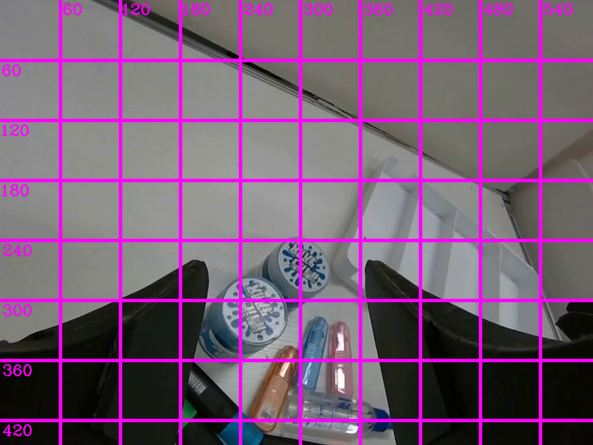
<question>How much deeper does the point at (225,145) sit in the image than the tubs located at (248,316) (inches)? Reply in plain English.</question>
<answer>About 7.1 in.</answer>
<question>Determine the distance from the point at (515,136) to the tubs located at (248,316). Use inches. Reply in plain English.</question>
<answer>Roughly 28.3 in.</answer>
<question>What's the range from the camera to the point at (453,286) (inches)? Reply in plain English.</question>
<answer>Maybe 22.6 in.</answer>
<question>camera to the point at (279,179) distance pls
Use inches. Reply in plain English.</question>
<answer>19.9 in, roughly.</answer>
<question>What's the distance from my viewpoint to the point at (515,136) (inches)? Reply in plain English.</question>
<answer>It's about 29.7 in away.</answer>
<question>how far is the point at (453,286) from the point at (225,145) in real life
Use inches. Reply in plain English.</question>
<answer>About 16.1 in, straight-line.</answer>
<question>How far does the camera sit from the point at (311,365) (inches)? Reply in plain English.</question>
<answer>I'd estimate 14.8 in.</answer>
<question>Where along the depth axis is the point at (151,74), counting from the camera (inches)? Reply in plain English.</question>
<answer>Close to 19.2 in.</answer>
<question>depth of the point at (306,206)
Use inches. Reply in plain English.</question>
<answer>I'd say 20.0 in.</answer>
